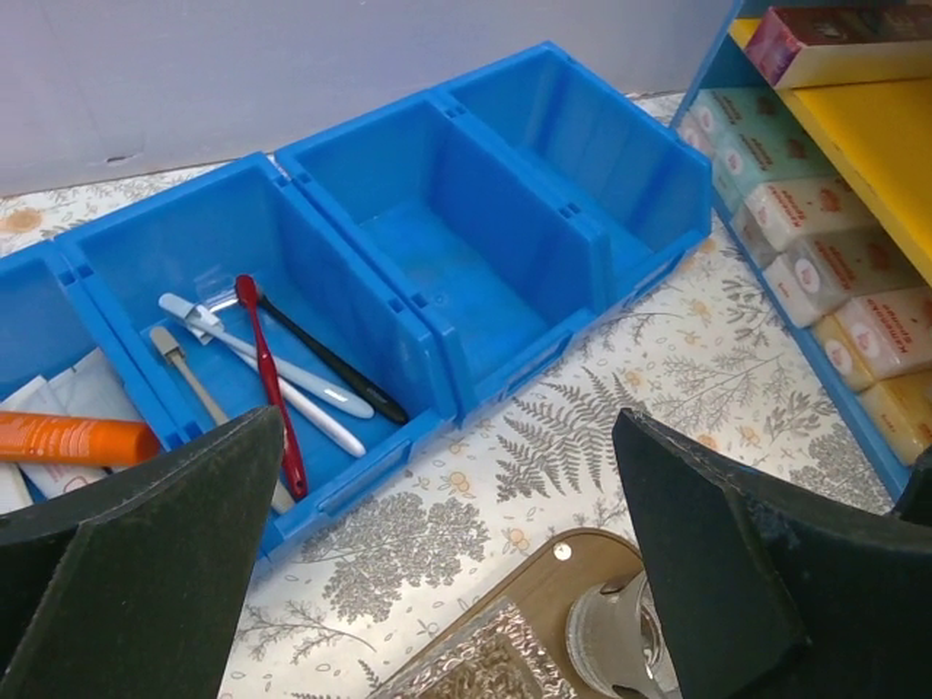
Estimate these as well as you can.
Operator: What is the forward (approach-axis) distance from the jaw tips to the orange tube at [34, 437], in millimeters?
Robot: 103mm
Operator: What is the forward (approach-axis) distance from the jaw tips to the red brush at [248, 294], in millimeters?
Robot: 240mm
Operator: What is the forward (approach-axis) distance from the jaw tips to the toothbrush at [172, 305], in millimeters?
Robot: 220mm
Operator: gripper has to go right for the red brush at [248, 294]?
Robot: no
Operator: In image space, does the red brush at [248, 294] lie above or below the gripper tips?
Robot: above
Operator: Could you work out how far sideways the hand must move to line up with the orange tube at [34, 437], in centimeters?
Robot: left 26.3cm
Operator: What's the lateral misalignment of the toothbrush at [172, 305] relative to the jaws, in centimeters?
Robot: left 21.3cm
